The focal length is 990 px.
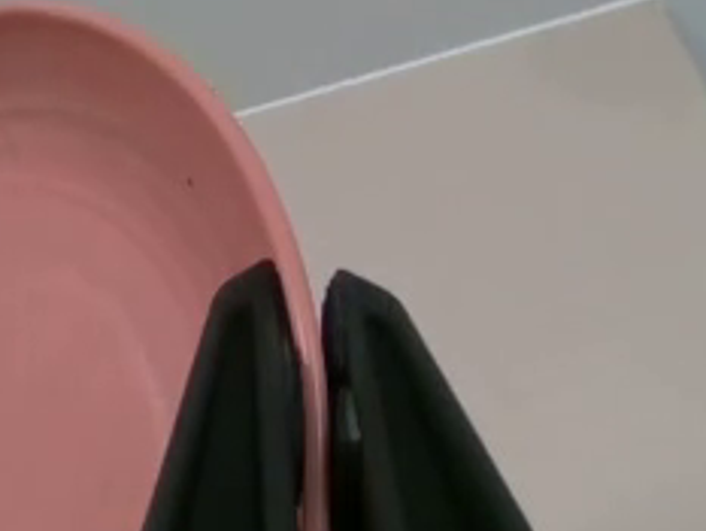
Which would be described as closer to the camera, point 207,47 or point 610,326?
point 610,326

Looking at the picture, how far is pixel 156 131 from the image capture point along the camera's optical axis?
142 millimetres

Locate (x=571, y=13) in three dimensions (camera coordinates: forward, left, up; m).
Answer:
(0.708, -0.144, 0.170)

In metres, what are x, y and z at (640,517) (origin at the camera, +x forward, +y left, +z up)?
(0.345, -0.096, -0.086)

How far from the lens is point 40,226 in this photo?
15.3 cm

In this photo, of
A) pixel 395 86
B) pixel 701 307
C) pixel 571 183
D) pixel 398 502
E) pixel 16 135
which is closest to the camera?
pixel 398 502

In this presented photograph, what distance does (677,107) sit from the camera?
1.869 ft

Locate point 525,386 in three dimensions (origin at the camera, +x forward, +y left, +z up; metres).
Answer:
(0.418, -0.069, -0.051)

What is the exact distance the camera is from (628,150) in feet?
1.806

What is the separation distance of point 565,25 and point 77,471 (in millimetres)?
625

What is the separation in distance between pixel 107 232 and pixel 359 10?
0.587 meters

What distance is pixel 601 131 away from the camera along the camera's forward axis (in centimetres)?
57.3

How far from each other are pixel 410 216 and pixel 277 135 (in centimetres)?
18.1

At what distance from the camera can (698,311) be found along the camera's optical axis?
42.6 cm

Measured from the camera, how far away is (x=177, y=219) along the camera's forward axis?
0.454 feet

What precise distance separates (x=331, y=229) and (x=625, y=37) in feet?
0.777

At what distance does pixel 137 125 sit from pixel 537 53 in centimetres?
57.4

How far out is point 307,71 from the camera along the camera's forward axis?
0.736 m

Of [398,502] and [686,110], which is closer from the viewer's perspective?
[398,502]

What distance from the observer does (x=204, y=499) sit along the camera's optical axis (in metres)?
0.085

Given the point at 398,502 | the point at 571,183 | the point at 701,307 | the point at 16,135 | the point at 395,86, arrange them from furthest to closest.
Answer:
1. the point at 395,86
2. the point at 571,183
3. the point at 701,307
4. the point at 16,135
5. the point at 398,502

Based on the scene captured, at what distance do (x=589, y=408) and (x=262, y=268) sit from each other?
30.5cm

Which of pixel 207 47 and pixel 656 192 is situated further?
pixel 207 47
